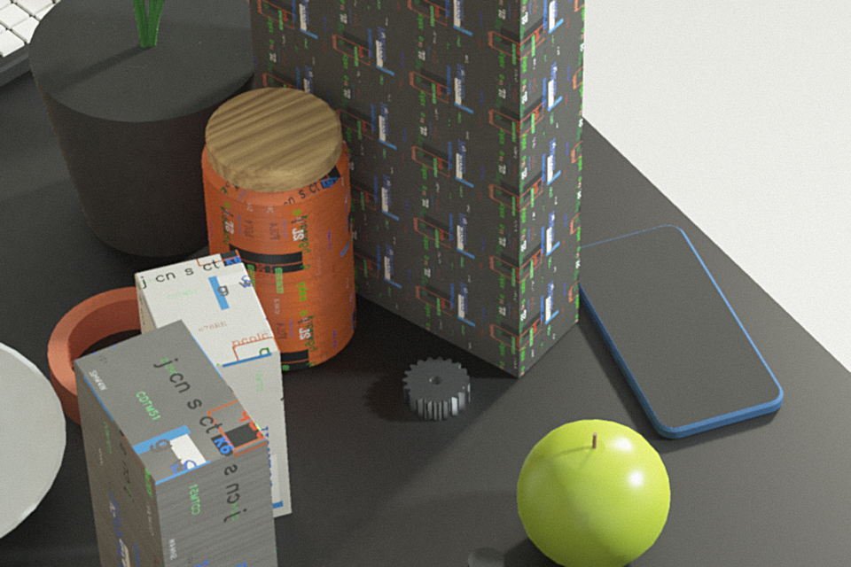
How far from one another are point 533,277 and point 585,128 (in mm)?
220

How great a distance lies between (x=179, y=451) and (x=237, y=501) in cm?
4.3

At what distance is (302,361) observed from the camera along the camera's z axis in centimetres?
172.9

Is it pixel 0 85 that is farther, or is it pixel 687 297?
pixel 0 85

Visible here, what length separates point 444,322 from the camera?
1.746m

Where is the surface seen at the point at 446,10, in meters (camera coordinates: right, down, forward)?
(0.011, -0.141, 1.585)

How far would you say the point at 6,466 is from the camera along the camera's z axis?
1.681 m

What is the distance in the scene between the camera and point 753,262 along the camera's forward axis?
2.934m

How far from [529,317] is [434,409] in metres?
0.074

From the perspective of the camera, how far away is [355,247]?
69.25 inches

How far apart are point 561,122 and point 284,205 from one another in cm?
15.5

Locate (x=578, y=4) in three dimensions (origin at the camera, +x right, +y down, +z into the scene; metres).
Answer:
(0.080, -0.145, 1.598)

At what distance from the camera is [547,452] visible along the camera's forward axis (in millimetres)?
1598

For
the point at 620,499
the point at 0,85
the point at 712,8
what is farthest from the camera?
the point at 712,8

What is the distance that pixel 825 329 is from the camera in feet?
9.405

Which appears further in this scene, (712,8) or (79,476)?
(712,8)

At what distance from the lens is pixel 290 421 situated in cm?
171.2

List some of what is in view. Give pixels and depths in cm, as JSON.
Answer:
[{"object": "phone", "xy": [674, 333], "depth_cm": 174.5}]
